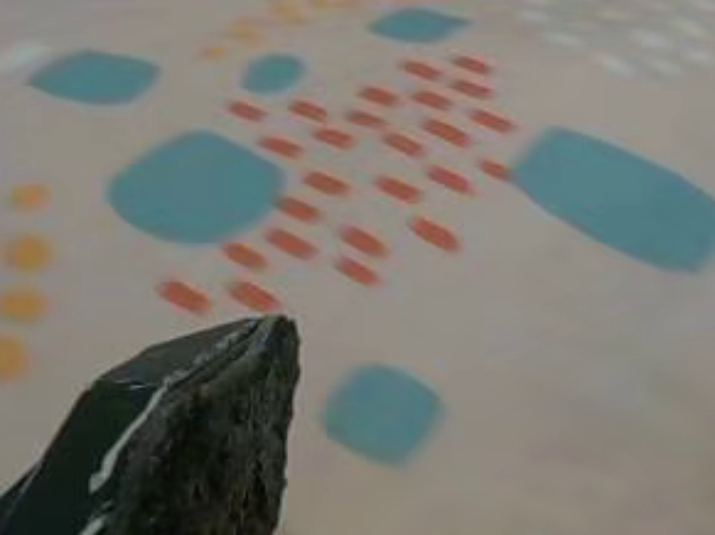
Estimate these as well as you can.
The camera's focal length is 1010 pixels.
Give me the direct distance from the spot at x=352, y=258 to the spot at x=227, y=509. Report lengths in m. about 0.073 m
Any idea how far the spot at x=104, y=433 is from the spot at x=563, y=131 (m)? about 0.117 m
Let me know the depth of the spot at x=286, y=369. Report lengths in m. about 0.114 m
What is the depth value of the spot at x=227, y=509 (m)? about 0.090 m
What's the straight distance from the spot at x=517, y=511 over to the spot at x=286, y=369 (m)? about 0.042 m
